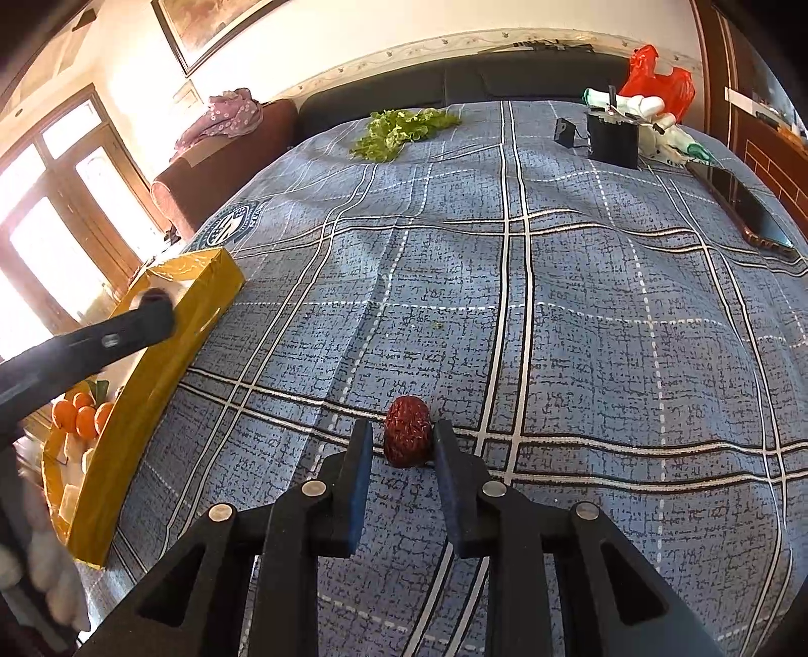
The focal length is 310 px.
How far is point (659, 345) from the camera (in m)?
0.112
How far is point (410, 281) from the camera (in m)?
0.186
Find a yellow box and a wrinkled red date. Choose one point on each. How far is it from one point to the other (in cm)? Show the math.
Yellow box: pixel (152, 364), depth ~ 17.6 cm
Wrinkled red date: pixel (407, 429), depth ~ 11.4 cm
Offset across the image ~ 18.7 cm
Depth offset = 17.6 - 11.4 = 6.2 cm
Total distance = sqrt(offset across the image**2 + depth offset**2) = sqrt(18.7**2 + 6.2**2) = 19.7 cm
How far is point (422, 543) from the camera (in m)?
0.101
